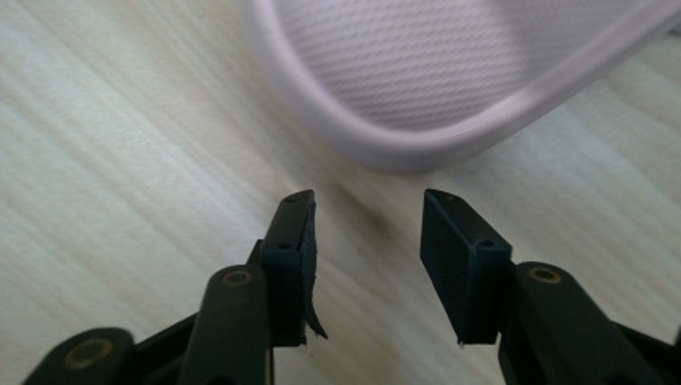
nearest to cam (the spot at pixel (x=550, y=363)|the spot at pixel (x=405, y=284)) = spot at pixel (x=550, y=363)
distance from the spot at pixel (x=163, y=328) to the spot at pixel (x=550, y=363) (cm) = 11.9
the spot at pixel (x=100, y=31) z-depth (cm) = 11.1
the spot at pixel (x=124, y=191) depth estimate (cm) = 11.7
